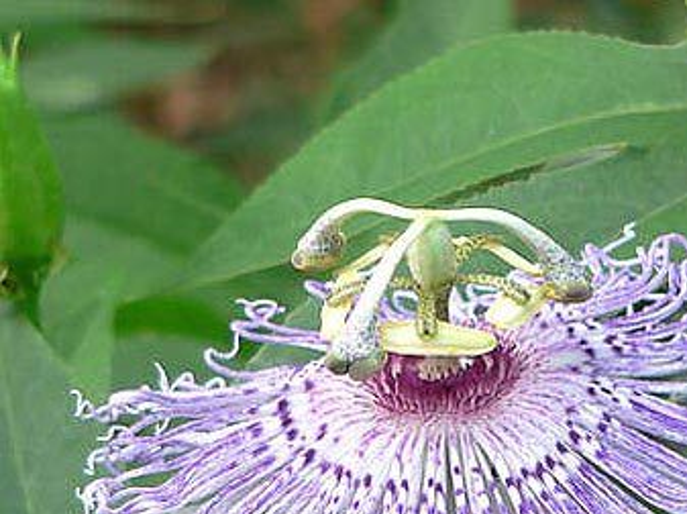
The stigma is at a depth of 288 millimetres.
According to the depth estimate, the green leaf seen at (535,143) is 336 millimetres from the camera.
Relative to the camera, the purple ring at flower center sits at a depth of 298 millimetres.
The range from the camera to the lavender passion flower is 292 millimetres.
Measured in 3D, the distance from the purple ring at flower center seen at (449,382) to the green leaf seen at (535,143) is 47 millimetres.
